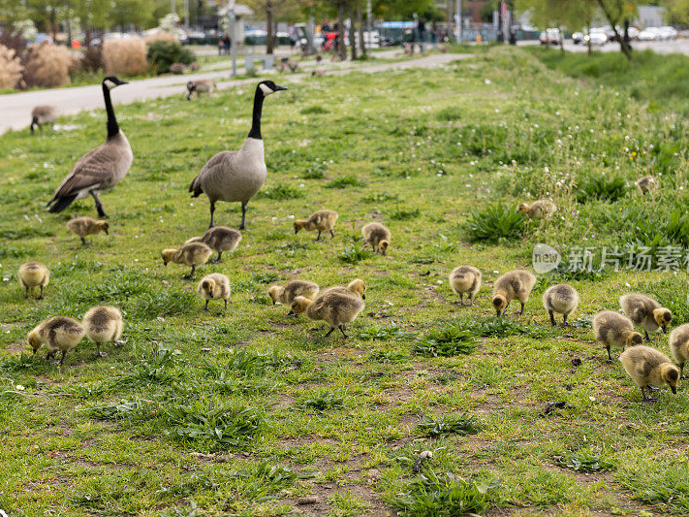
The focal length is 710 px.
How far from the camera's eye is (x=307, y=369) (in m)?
6.35

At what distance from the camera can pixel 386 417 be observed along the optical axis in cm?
543

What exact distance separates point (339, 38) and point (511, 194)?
146 ft

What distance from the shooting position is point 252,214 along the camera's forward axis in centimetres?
1213

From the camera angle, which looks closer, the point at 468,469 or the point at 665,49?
the point at 468,469

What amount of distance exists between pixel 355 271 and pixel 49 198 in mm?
7449

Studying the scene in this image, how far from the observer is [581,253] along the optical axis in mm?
8736

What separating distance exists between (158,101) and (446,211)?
2016 centimetres

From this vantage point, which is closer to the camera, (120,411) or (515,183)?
(120,411)

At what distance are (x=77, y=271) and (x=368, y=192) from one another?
18.3ft

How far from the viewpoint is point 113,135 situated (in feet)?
39.8

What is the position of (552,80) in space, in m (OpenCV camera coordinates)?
(9.52, -8.15, 32.21)

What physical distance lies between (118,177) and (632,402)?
9064 mm

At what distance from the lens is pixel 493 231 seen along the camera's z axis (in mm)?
9849

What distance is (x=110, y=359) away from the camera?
666 centimetres

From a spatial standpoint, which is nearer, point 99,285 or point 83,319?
point 83,319

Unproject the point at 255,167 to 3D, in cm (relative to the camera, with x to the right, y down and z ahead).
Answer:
(-132, -135, 1054)

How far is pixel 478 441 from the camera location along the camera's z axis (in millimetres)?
5047

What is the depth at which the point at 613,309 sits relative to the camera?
7.27 meters

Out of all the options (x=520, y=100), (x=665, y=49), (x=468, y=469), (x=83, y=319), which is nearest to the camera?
(x=468, y=469)

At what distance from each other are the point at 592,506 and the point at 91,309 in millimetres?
4684

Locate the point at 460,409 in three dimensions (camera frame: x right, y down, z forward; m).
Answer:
(0.91, 1.19, 5.56)

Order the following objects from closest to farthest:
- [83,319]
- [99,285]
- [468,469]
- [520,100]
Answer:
[468,469], [83,319], [99,285], [520,100]
